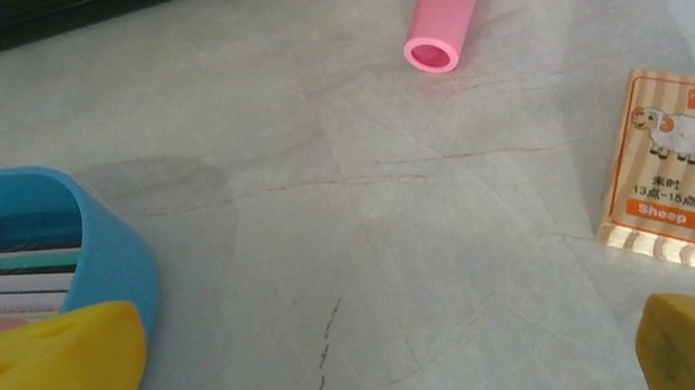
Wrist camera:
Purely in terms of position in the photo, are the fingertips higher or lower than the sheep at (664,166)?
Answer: Lower.
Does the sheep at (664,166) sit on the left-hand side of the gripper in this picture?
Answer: Nope.
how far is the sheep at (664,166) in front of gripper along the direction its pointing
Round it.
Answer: 6 cm.
